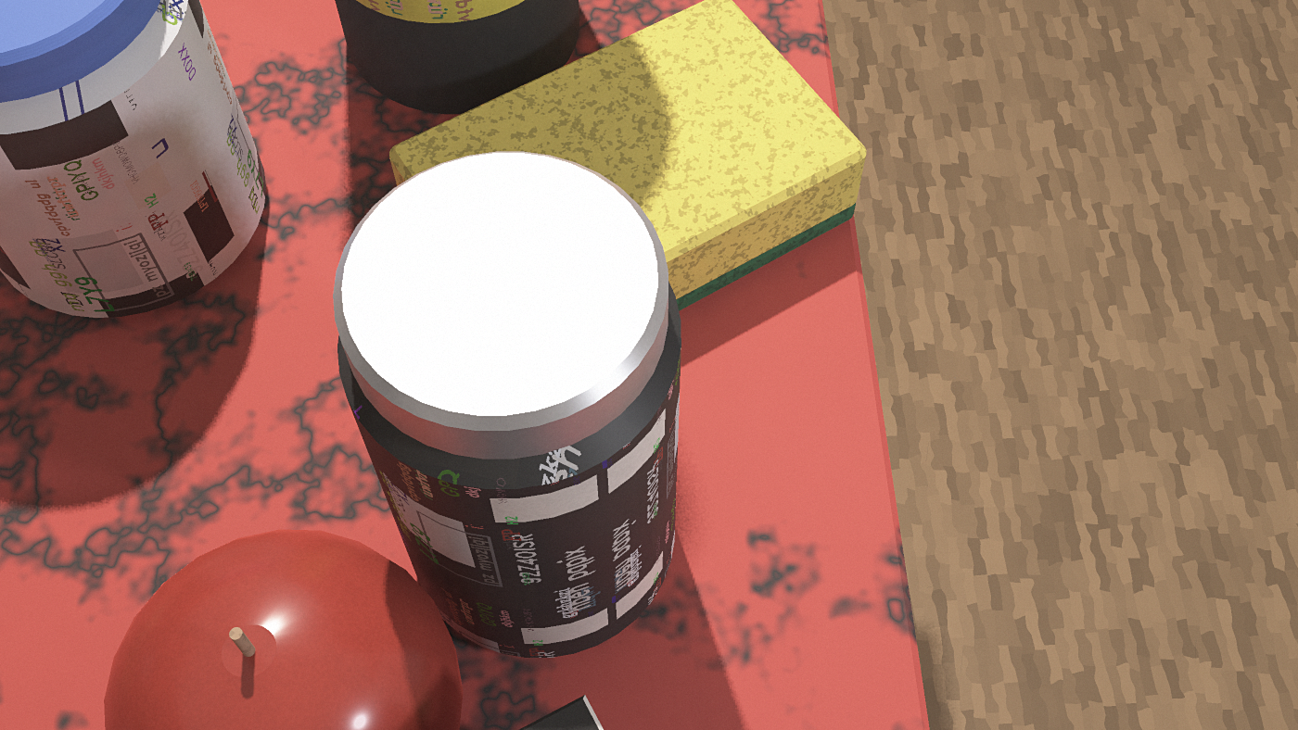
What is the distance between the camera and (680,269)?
1.240ft

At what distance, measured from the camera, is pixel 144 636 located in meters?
0.284

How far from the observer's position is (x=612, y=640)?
34.8 cm

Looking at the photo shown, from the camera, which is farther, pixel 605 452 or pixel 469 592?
pixel 469 592

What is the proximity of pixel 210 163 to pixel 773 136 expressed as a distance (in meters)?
0.153

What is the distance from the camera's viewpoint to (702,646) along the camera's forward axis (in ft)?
1.141

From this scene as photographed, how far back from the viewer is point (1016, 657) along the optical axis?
119.0 centimetres

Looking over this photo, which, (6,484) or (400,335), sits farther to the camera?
(6,484)

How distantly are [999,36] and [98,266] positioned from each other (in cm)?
134.0

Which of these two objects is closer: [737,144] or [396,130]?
[737,144]

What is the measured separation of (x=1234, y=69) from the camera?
1.524m

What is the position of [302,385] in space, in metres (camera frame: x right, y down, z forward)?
(-0.096, 0.006, 0.386)

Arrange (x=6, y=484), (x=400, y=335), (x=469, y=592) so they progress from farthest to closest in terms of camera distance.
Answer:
1. (x=6, y=484)
2. (x=469, y=592)
3. (x=400, y=335)

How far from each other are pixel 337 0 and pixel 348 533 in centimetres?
16.5

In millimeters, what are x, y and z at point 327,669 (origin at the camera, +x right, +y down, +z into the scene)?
(-64, 60, 276)

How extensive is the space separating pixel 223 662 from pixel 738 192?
18.5 cm

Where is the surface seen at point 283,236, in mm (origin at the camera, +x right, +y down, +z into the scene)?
(-108, -38, 411)

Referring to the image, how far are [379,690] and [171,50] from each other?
0.165 metres

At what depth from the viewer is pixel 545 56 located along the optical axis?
1.413ft

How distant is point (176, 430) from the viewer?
0.379 meters

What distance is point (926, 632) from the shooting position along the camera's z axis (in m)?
1.201

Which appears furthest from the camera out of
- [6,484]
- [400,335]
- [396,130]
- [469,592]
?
[396,130]

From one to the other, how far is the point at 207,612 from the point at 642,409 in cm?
9.9
